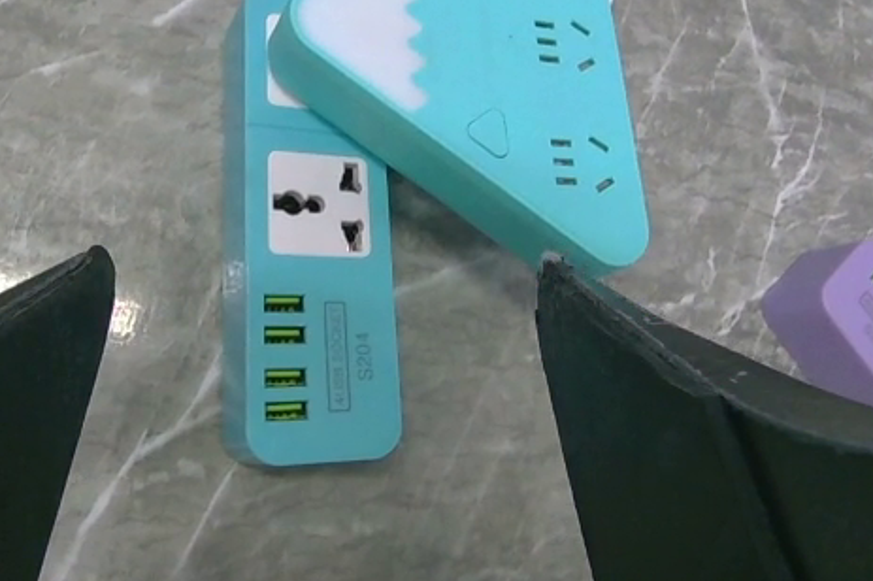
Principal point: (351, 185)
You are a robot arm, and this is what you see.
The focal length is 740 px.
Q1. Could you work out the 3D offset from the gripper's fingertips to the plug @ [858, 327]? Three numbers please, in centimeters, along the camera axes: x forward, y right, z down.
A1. 13.9, 20.6, 3.8

